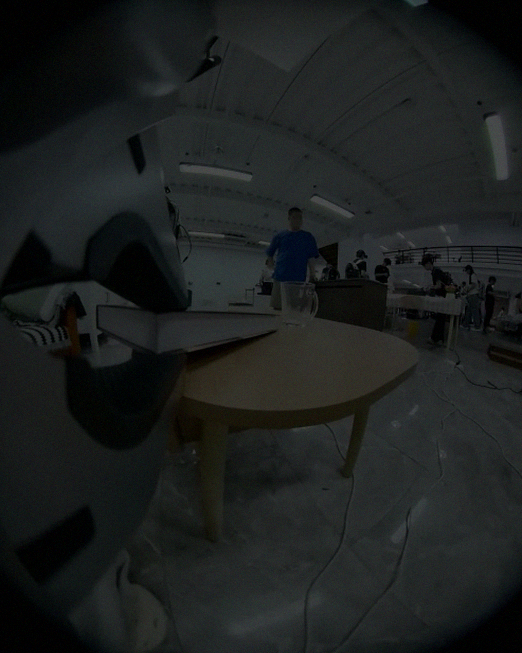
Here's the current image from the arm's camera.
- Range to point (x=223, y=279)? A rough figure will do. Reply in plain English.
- 18 feet.
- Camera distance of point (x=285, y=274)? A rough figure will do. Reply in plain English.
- Looks like 6 feet.
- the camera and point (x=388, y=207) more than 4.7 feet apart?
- yes
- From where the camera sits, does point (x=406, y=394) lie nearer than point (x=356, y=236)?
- yes
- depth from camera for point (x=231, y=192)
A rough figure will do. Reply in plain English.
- I'd say 10 feet.
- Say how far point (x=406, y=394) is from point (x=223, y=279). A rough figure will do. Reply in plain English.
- Best guess: 19 feet.
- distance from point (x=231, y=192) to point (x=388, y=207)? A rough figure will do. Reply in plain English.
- My estimate is 11 feet.
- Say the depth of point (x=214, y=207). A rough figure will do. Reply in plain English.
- That's 11 feet.
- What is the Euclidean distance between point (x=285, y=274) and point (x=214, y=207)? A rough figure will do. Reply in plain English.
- Estimated: 11 feet.
